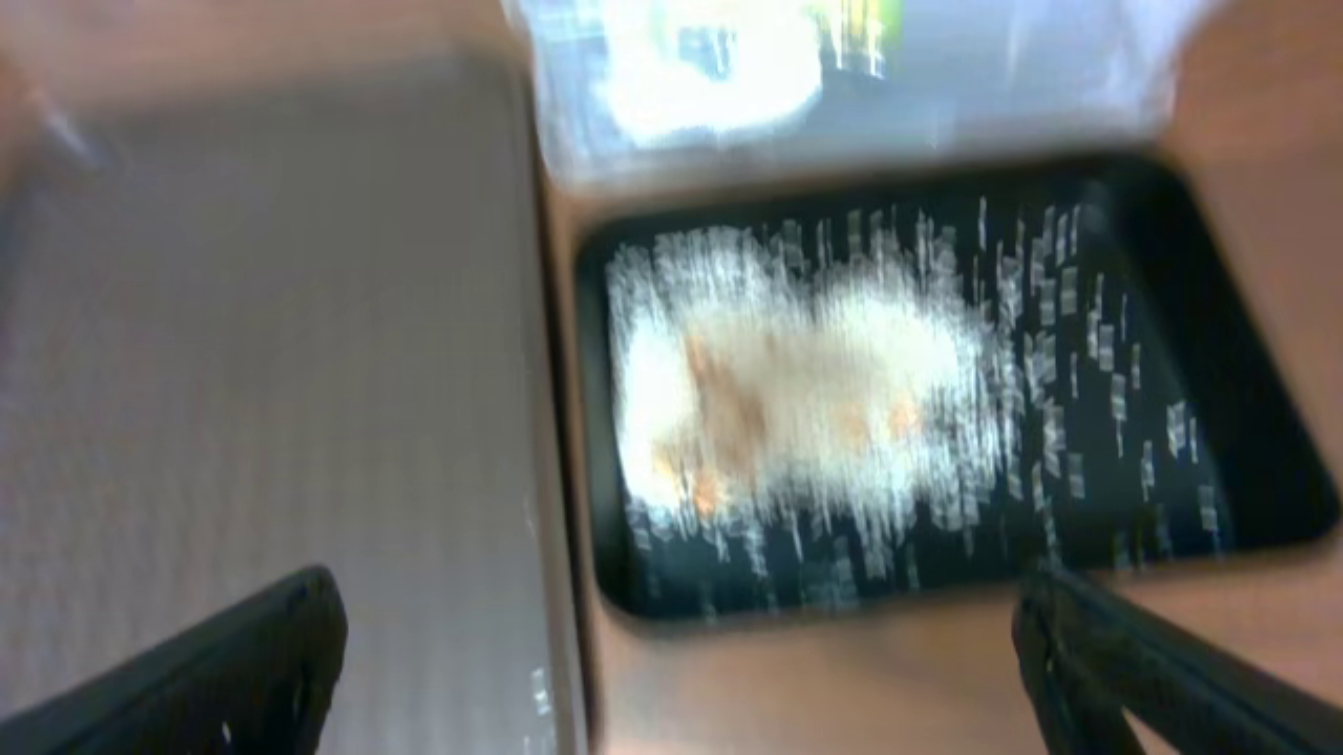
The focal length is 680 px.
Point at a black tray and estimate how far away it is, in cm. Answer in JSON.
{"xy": [1251, 500], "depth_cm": 27.6}
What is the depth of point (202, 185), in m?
0.38
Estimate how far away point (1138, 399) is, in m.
0.30
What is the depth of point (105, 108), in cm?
40.6
